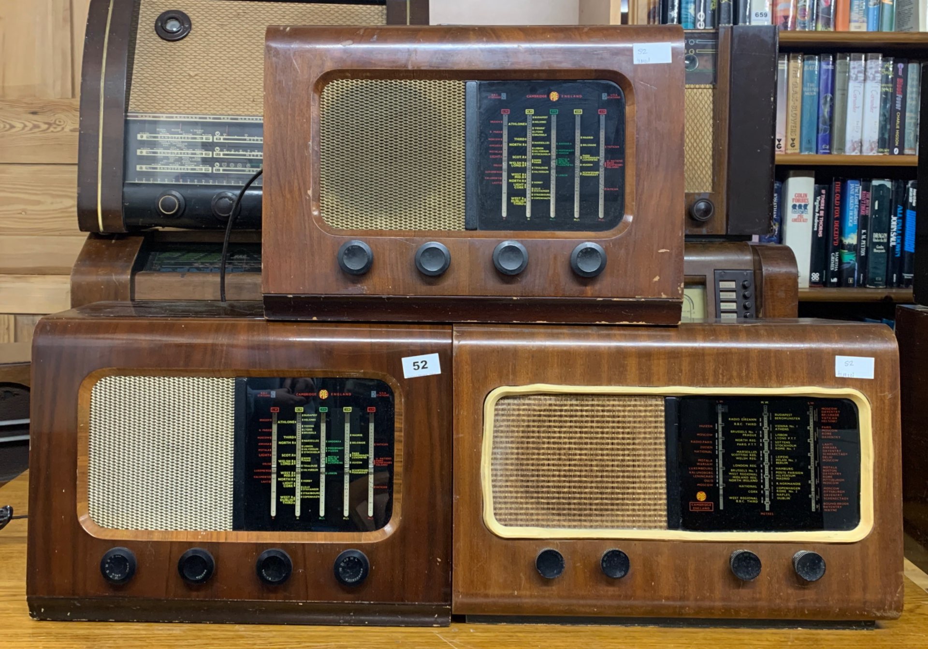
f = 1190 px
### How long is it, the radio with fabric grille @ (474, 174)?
41.3 centimeters

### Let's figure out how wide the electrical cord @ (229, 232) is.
0.7 centimeters

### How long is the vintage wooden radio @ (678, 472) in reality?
43.0 centimeters

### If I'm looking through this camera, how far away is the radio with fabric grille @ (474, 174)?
118.6 centimeters

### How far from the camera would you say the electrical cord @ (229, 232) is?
146.2 centimeters

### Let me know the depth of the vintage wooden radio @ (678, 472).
115.8 centimeters

